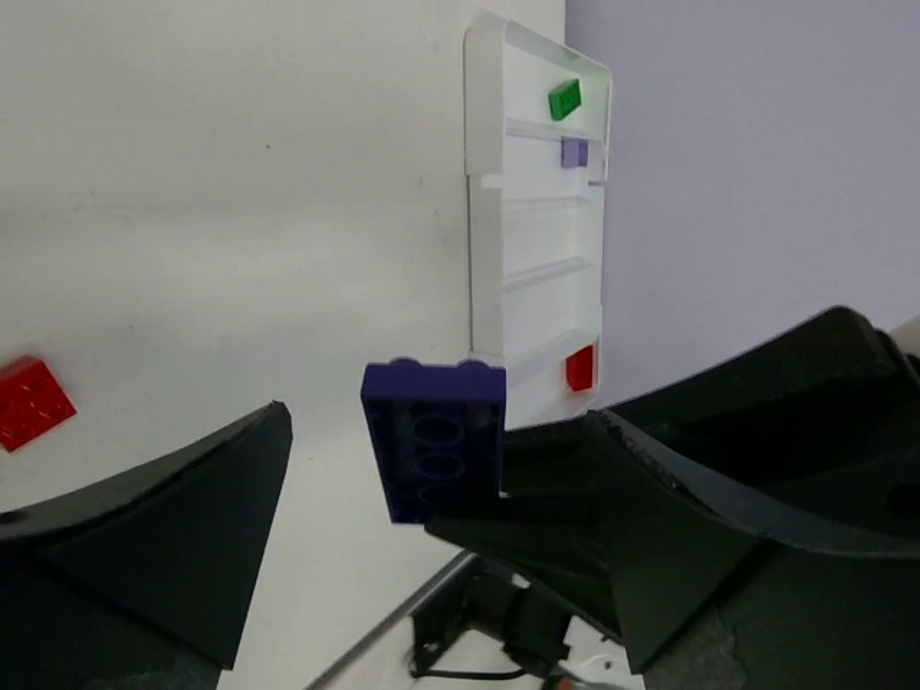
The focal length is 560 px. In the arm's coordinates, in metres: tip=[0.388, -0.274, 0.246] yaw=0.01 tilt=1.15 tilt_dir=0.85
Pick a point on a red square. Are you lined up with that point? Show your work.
Red square: at (36, 406)
Going straight down, the gripper lands at: (65, 346)
Offset right in the picture: about -0.019 m
Offset up in the picture: about -0.025 m
Picture right, in the arm's axes = (cos(yaw), sin(yaw)) = (cos(0.01), sin(0.01)) = (1.000, 0.010)
Picture up, in the arm's axes = (-sin(yaw), cos(yaw)) = (-0.010, 1.000)
Move = offset right * picture right + offset up * picture up = -0.019 * (1.000, 0.010) + (-0.025) * (-0.010, 1.000) = (-0.019, -0.025) m
Target = tip + move = (0.388, -0.274) + (-0.019, -0.025) = (0.369, -0.299) m
Distance to move = sqrt((-0.019)^2 + (-0.025)^2) = 0.031 m
Lined up (within 0.02 m)? 0.031 >= 0.02, so no
